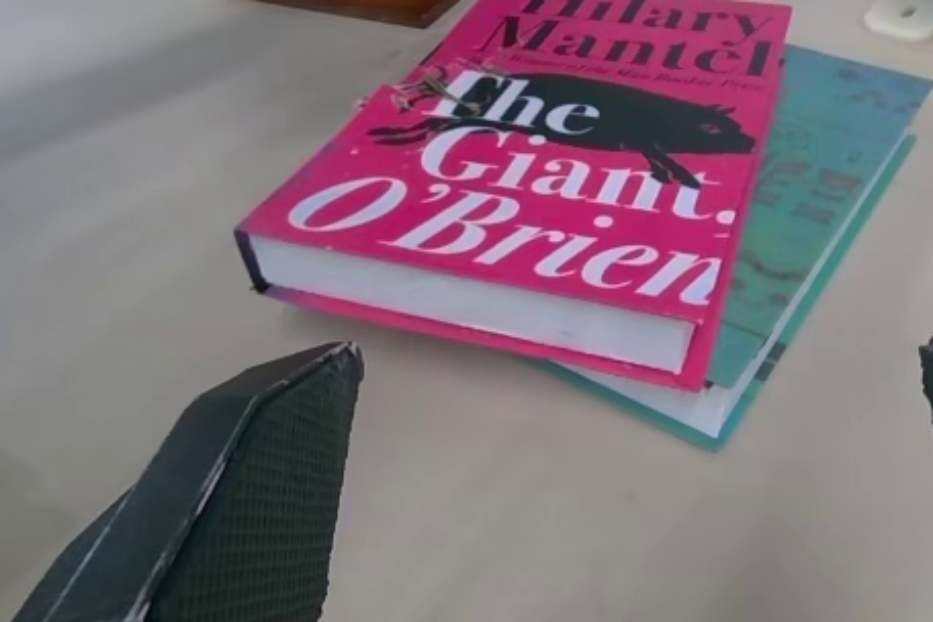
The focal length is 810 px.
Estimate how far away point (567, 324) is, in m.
0.254
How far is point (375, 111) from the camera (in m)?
0.322
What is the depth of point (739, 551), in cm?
23.6
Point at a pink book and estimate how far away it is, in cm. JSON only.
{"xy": [539, 199], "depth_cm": 27.9}
